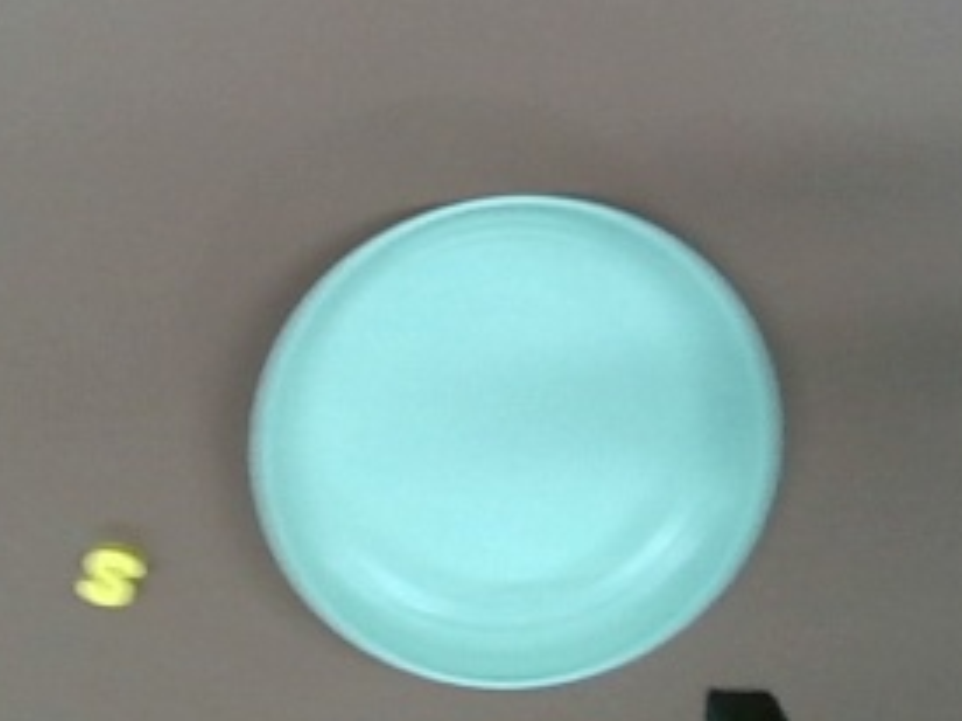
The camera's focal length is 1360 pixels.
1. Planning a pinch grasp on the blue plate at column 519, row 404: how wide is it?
0.199 m
